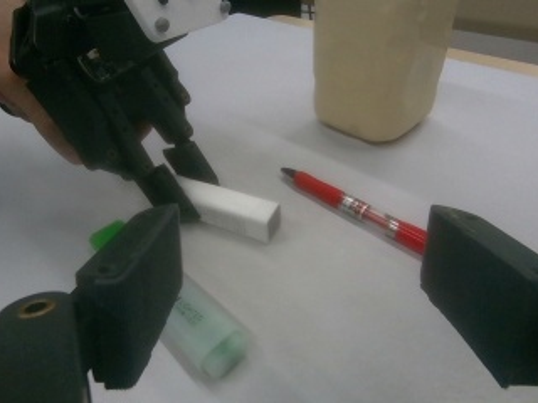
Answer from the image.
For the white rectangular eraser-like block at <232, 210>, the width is 2.4 centimetres.
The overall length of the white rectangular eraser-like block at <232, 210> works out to 5.9 centimetres.
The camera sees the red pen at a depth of 21.1 centimetres.
